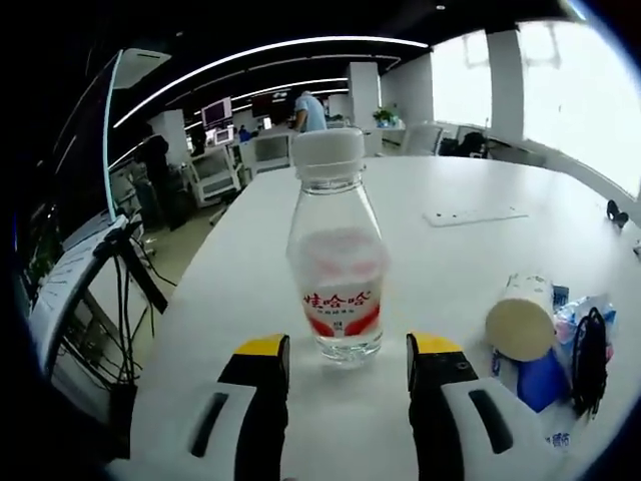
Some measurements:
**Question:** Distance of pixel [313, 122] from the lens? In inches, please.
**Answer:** The camera is 80.4 in from pixel [313, 122].

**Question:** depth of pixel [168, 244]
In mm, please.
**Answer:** I'd estimate 2108 mm.

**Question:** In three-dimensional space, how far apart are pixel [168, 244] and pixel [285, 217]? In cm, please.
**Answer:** Just about 273.0 cm.

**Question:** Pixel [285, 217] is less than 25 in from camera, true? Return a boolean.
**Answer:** true

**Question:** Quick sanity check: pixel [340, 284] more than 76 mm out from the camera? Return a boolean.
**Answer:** true

